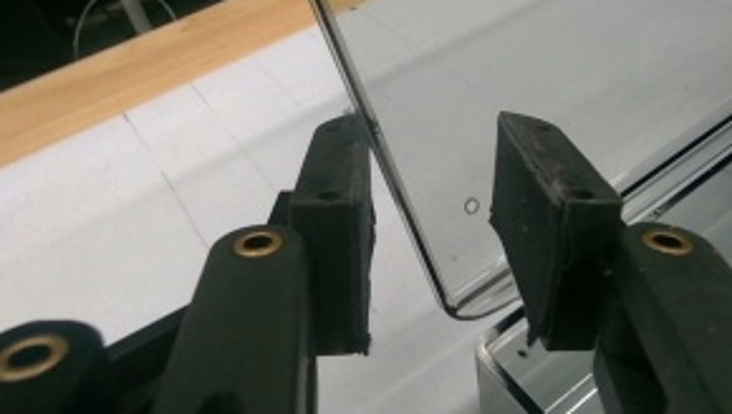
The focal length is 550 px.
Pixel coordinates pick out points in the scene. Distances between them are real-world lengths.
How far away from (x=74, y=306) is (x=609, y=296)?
0.542ft

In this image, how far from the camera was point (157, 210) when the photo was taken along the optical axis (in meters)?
0.203

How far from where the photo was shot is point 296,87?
0.788 feet

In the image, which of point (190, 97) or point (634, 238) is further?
point (190, 97)

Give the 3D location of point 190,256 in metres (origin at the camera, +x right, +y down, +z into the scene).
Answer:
(-0.058, 0.016, 0.187)

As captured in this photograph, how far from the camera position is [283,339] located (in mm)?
61

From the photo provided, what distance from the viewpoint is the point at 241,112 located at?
9.22 inches

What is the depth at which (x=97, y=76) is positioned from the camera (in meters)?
0.305

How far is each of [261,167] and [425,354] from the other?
0.323 ft

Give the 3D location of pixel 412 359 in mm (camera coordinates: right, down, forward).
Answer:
(13, 42, 150)

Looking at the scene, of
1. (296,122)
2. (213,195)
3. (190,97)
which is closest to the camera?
(213,195)

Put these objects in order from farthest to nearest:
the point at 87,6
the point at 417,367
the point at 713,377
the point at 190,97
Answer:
the point at 87,6 > the point at 190,97 > the point at 417,367 > the point at 713,377

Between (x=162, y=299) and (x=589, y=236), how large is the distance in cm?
14.1

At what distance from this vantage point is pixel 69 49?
55.98 inches

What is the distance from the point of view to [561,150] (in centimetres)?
9.1

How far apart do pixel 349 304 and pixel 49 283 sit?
0.147 m

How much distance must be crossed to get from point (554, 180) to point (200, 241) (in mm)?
138

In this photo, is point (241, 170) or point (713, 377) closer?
point (713, 377)

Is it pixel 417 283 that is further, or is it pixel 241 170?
pixel 241 170

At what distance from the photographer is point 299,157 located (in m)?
0.210

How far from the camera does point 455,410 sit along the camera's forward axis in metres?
0.139

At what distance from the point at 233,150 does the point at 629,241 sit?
17.2 centimetres

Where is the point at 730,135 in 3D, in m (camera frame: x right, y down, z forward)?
(0.092, -0.018, 0.131)
